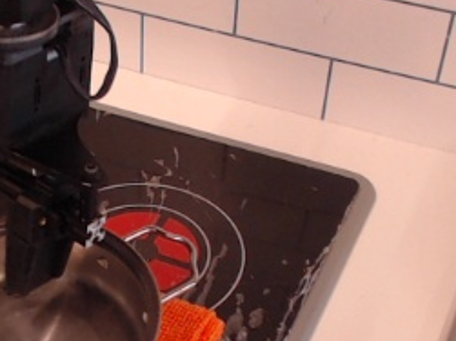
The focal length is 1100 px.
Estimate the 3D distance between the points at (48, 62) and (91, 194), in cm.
5.0
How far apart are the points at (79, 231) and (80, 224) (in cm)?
0.4
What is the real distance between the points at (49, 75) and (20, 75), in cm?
1.5
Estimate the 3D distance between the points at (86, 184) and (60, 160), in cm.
1.6
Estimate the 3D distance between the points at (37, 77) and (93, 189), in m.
0.04
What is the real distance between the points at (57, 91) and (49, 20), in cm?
3.2
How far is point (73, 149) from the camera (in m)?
0.40
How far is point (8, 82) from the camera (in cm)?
38.4
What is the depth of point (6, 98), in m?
0.39
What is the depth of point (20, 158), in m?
0.40
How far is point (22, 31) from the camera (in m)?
0.37
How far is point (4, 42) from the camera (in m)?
0.37
